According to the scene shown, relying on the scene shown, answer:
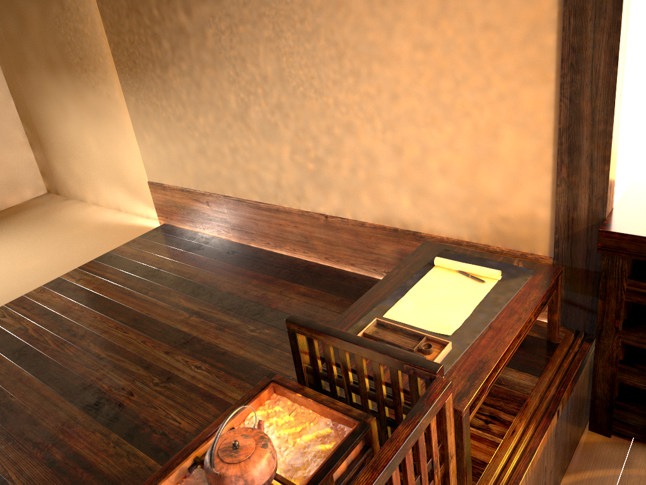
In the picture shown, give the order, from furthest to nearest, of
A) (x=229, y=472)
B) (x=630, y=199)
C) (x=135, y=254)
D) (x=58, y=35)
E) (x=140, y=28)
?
(x=58, y=35) → (x=135, y=254) → (x=140, y=28) → (x=630, y=199) → (x=229, y=472)

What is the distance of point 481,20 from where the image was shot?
6.79ft

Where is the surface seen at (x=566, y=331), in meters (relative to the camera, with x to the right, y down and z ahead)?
(1.02, 0.44, 2.34)

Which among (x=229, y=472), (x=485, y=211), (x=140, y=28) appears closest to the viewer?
(x=229, y=472)

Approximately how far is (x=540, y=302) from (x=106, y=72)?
10.5ft

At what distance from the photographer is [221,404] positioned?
7.33ft

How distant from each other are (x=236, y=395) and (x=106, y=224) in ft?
8.30

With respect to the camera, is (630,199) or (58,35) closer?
(630,199)

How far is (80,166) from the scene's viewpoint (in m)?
4.62

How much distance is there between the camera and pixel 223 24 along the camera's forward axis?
9.49 feet

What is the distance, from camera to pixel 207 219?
3697 millimetres

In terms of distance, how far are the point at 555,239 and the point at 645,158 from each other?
89 centimetres

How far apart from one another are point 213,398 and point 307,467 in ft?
2.63

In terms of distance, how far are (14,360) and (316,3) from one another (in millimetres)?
2222

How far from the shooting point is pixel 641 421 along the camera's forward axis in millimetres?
2238

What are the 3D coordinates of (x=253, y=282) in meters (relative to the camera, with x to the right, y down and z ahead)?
(-0.38, 0.31, 3.09)

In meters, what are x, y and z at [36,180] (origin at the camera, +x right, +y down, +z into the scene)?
(-2.61, -0.42, 5.10)

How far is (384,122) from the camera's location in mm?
2524

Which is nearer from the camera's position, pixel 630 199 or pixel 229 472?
pixel 229 472

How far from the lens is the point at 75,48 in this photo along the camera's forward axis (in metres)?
3.95

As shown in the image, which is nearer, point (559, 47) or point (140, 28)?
point (559, 47)

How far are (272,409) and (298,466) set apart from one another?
0.25 m

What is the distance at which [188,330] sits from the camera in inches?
108
